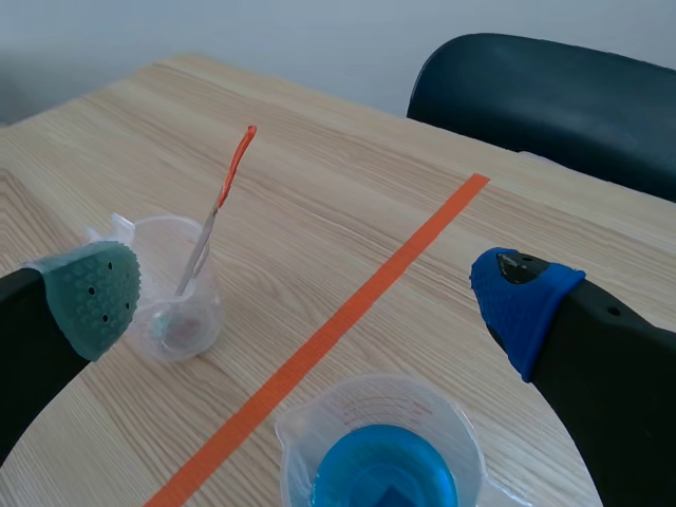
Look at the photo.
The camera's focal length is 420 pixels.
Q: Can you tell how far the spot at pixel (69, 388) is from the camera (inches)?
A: about 12.8 inches
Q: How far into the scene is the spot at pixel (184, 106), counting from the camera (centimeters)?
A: about 64.7 centimeters
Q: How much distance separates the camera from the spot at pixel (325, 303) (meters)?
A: about 0.362 meters
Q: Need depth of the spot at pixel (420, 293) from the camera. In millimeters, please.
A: about 360 millimeters
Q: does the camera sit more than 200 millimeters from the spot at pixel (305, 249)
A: yep
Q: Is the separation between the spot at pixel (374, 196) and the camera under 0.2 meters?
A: nope
